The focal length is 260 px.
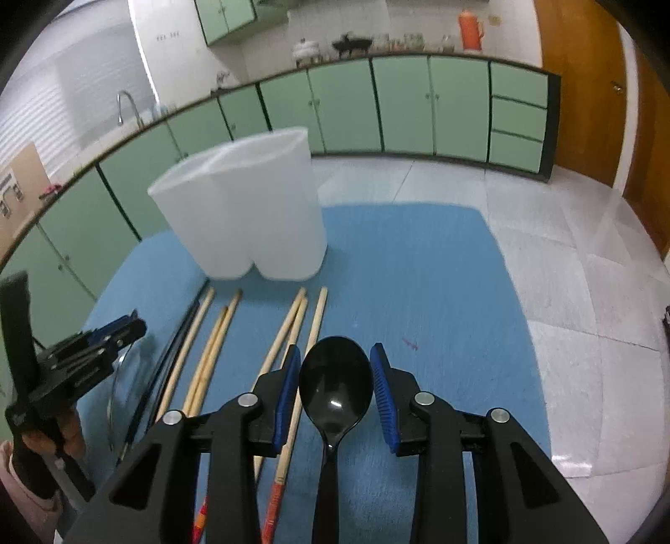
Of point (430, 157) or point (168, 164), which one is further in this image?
point (430, 157)

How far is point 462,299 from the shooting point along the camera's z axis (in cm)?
18.9

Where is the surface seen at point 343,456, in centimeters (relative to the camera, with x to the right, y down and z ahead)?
(0.5, 10.2, 12.9)

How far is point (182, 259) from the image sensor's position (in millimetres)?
308

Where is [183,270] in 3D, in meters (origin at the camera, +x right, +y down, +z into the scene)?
(-0.196, -0.020, 0.290)

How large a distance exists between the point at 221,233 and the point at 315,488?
0.686 feet

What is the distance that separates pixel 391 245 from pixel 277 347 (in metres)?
0.14

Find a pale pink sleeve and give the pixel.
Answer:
(20, 490)

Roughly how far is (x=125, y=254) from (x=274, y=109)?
1.51m

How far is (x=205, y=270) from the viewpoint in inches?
9.77

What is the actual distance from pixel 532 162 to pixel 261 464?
6.128 feet

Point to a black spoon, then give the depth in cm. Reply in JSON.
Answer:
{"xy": [336, 385], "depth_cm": 10.3}

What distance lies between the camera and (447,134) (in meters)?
1.31

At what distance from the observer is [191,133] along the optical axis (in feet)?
3.94

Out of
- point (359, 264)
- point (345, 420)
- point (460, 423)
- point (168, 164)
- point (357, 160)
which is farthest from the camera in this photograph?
point (357, 160)

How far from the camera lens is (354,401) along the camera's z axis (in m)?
0.10

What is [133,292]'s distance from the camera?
288mm

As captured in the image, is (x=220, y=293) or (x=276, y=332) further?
(x=220, y=293)

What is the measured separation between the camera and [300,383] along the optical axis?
0.11 metres
